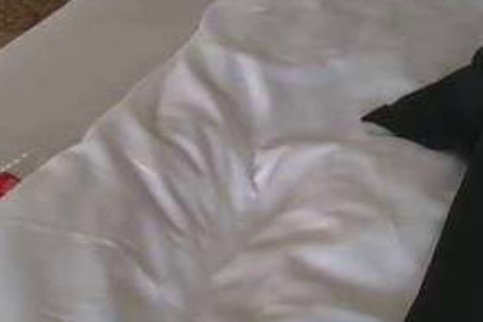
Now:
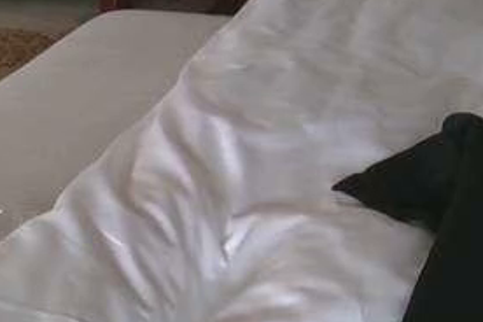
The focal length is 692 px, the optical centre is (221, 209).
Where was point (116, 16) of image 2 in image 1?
out of view
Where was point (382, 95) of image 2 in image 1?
[409, 32]
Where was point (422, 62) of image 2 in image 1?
[449, 0]
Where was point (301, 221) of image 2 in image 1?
[332, 150]
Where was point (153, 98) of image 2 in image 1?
[174, 46]
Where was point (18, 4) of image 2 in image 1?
out of view
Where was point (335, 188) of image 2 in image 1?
[365, 119]
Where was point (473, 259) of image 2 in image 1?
out of view
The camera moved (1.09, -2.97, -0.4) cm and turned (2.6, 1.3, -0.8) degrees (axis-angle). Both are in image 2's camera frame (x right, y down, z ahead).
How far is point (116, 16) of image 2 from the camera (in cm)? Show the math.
In image 1: out of view, so can't triangulate
Depth by eye ≈ 167.6 cm
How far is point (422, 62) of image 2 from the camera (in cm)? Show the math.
In image 1: (449, 0)
Lens distortion: small
Corrected for the turn = (449, 0) rotated by (-2.6, -1.3, 0.8) degrees = (432, 38)
Shift in y = 38 - 62 = -24 px
Pixels from centre = 38 - 209 = -171 px
Depth = (focal length × move down - pixels from centre × move ahead) / shift = (692 × (-2.97) - (-171) × (-0.4)) / (-24) = (-2055.24 - 68.4) / (-24) = -2123.64 / (-24) = 88.5 cm
